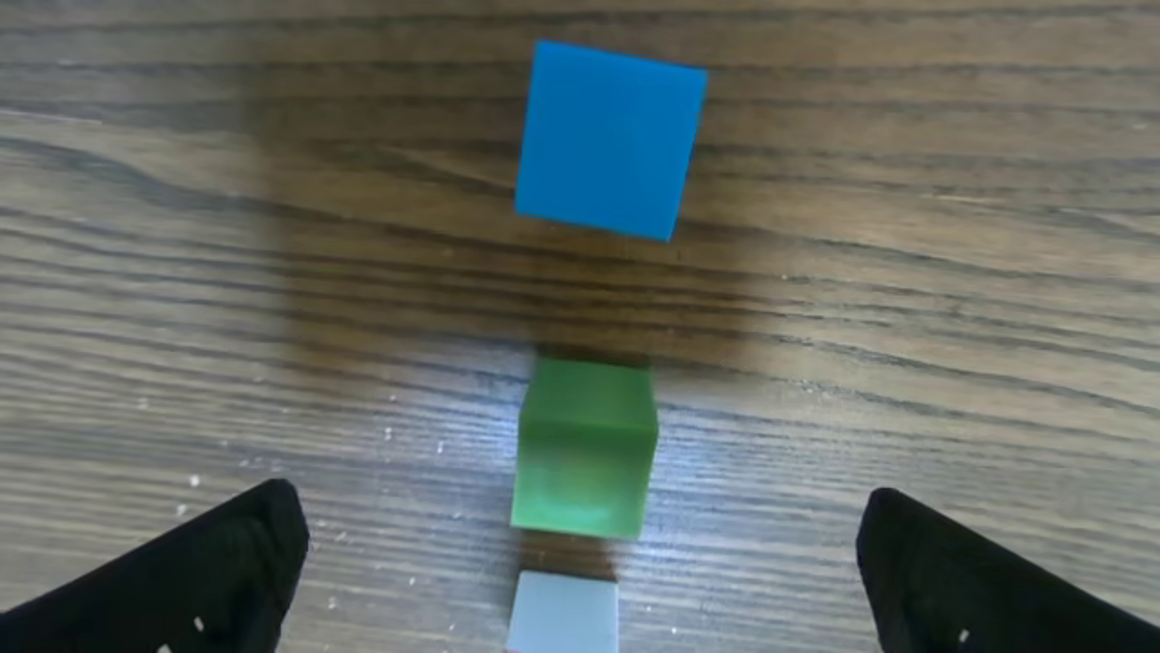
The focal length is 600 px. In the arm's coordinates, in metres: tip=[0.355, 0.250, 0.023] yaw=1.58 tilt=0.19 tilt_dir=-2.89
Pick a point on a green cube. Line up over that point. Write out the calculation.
Green cube: at (589, 428)
Where the gripper would land: (582, 474)
Error right in the image ~ 0.001 m
Error up in the image ~ 0.010 m
Image right, in the arm's axes = (cos(yaw), sin(yaw)) = (cos(1.58), sin(1.58)) = (-0.009, 1.000)
Image up, in the arm's axes = (-sin(yaw), cos(yaw)) = (-1.000, -0.009)
Move = error right * image right + error up * image up = 0.001 * (-0.009, 1.000) + 0.010 * (-1.000, -0.009) = (-0.010, 0.001) m
New position = tip + move = (0.355, 0.250) + (-0.010, 0.001) = (0.345, 0.251) m
Length of the move = sqrt((-0.010)**2 + 0.001**2) = 0.010 m
Lined up to begin with (within 0.02 m)? 0.010 < 0.02, so yes
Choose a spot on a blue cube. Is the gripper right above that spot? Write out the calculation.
Blue cube: at (613, 102)
Where the gripper would land: (582, 474)
Error right in the image ~ 0.004 m
Error up in the image ~ 0.065 m
Image right, in the arm's axes = (cos(yaw), sin(yaw)) = (cos(1.58), sin(1.58)) = (-0.009, 1.000)
Image up, in the arm's axes = (-sin(yaw), cos(yaw)) = (-1.000, -0.009)
Move = error right * image right + error up * image up = 0.004 * (-0.009, 1.000) + 0.065 * (-1.000, -0.009) = (-0.065, 0.003) m
New position = tip + move = (0.355, 0.250) + (-0.065, 0.003) = (0.290, 0.253) m
Length of the move = sqrt((-0.065)**2 + 0.003**2) = 0.065 m
Lined up (within 0.02 m)? 0.065 >= 0.02, so no
